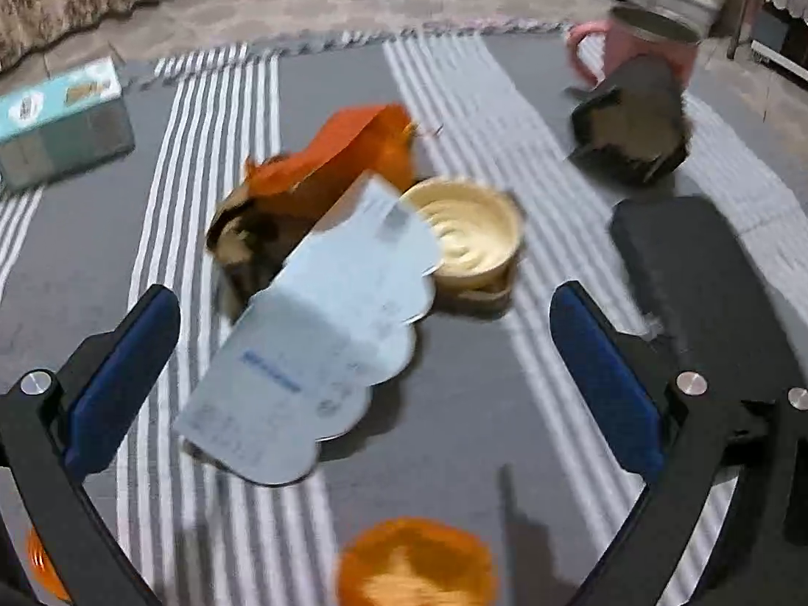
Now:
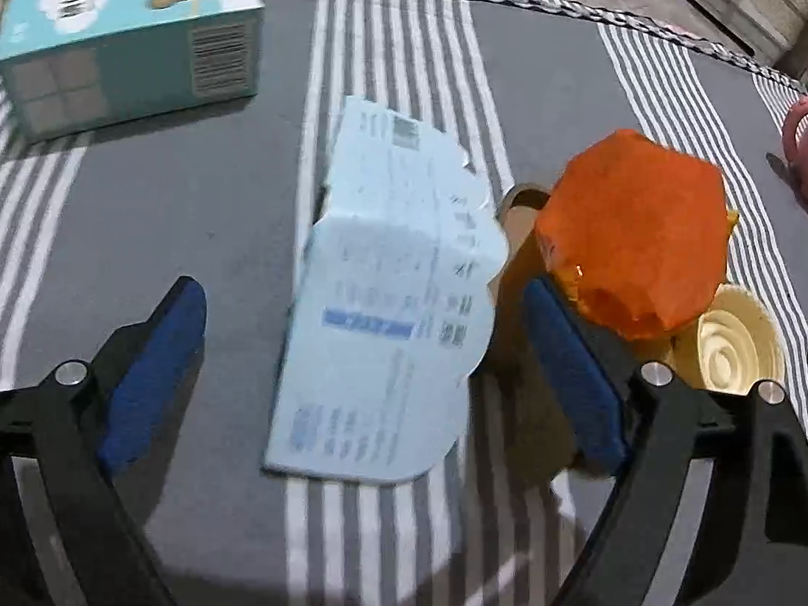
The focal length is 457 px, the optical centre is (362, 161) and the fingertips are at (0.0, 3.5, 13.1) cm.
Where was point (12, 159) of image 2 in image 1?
[1, 206]
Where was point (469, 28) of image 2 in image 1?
[274, 75]
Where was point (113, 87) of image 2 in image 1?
[53, 153]
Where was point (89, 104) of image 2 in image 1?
[42, 165]
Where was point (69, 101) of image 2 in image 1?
[31, 165]
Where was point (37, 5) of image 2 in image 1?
[7, 114]
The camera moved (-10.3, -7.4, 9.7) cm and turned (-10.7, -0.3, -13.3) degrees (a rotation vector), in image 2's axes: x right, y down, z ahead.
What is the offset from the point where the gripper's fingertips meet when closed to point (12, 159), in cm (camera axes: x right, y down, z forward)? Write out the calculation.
Match in image 1: (1, 206)
Lens distortion: too large to triangulate
Depth by eye: about 14.9 cm
Right of the camera: about -14.6 cm
Down from the camera: about -0.1 cm
Offset = (right, down, depth) - fingertips = (-14.6, -0.1, 14.9) - (0.0, 3.5, 13.1) = (-14.6, -3.6, 1.8) cm
Is that point where the fingertips would close? no
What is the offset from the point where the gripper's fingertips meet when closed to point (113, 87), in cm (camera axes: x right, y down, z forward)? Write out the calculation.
Match in image 1: (53, 153)
Lens distortion: too large to triangulate
Depth by eye: about 15.6 cm
Right of the camera: about -9.6 cm
Down from the camera: about -2.9 cm
Offset = (right, down, depth) - fingertips = (-9.6, -2.9, 15.6) - (0.0, 3.5, 13.1) = (-9.6, -6.4, 2.5) cm
Is that point where the fingertips would close? no
